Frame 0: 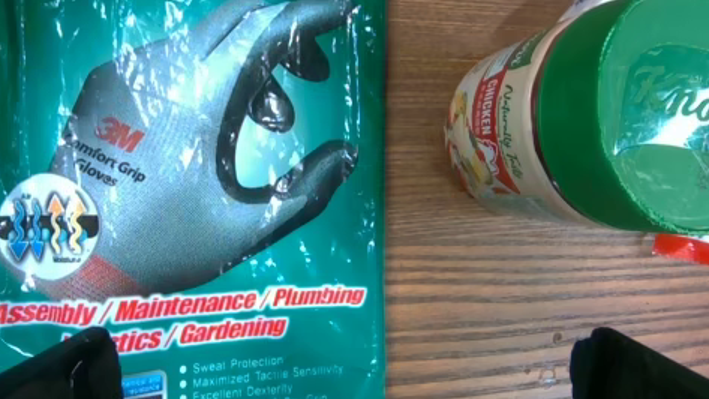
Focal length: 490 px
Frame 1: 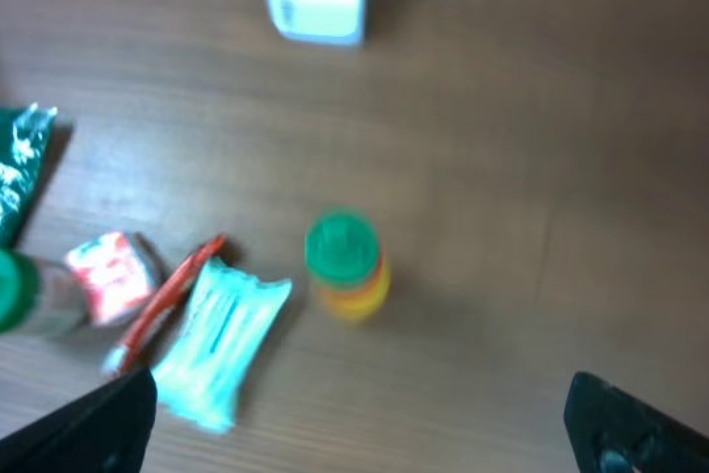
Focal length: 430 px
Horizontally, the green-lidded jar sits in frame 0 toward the right.
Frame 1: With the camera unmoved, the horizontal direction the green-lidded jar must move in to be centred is right.
